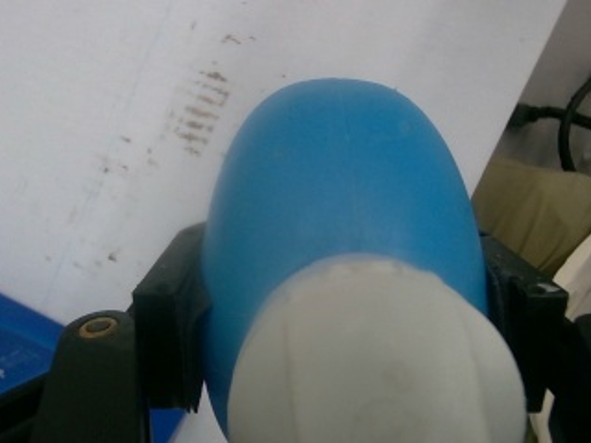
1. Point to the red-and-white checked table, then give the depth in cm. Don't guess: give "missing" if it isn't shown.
missing
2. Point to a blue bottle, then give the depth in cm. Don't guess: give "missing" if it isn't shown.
[342, 194], 8cm
